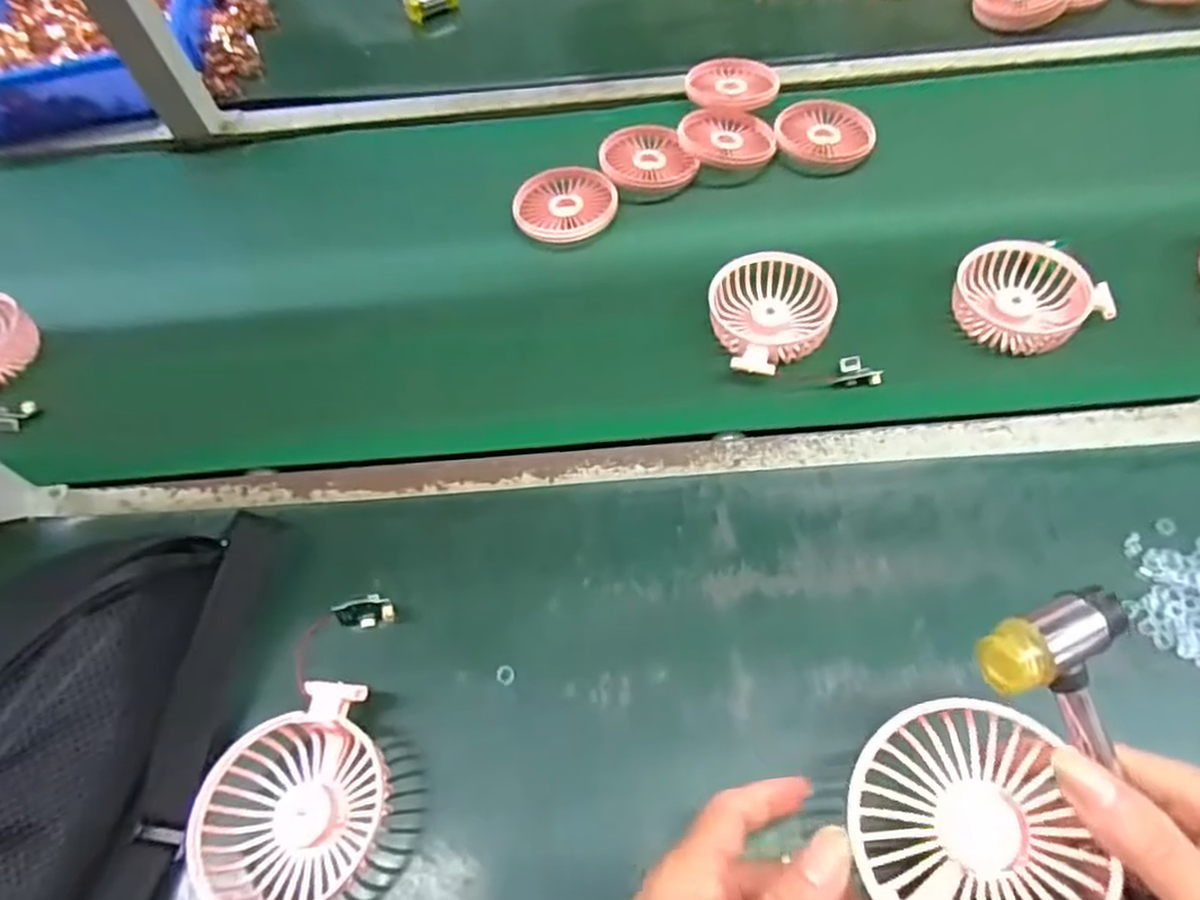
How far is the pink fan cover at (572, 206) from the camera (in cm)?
62.1
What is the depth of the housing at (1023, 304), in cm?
51.6
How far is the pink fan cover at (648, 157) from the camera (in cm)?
63.8
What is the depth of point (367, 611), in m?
0.41
